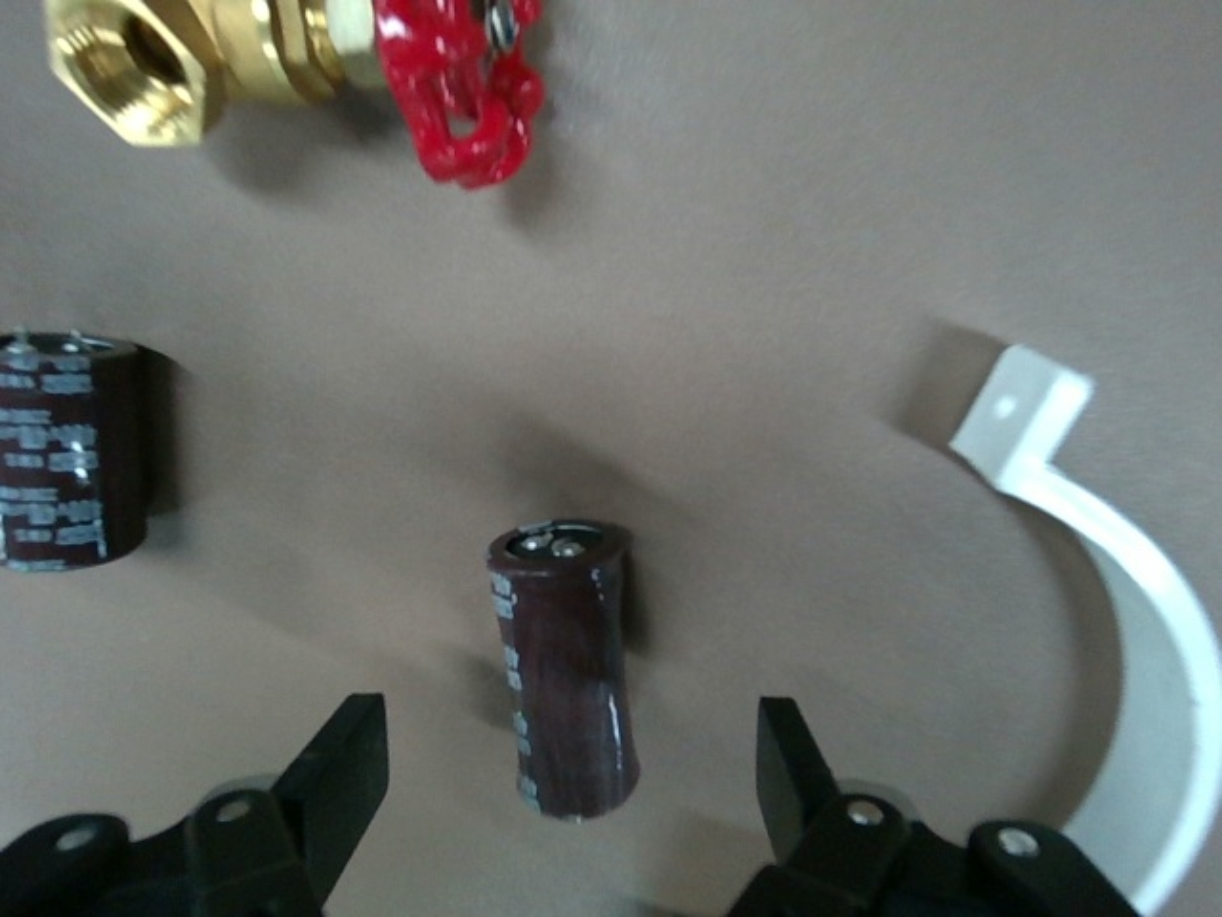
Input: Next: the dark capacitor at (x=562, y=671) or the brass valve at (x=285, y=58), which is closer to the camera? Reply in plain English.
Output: Between the dark capacitor at (x=562, y=671) and the brass valve at (x=285, y=58), the one that comes first in depth is the brass valve.
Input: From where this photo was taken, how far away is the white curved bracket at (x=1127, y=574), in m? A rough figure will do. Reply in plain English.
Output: The range from the camera to the white curved bracket at (x=1127, y=574) is 0.15 metres.
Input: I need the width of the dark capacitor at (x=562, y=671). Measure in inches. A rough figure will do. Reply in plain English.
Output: The span of the dark capacitor at (x=562, y=671) from edge to edge is 1 inch.
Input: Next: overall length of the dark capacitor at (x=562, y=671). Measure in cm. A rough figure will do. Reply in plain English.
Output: End to end, the dark capacitor at (x=562, y=671) spans about 7 centimetres.
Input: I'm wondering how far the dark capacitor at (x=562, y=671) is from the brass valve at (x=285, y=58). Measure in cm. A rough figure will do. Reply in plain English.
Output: The straight-line distance between the brass valve at (x=285, y=58) and the dark capacitor at (x=562, y=671) is 12 centimetres.
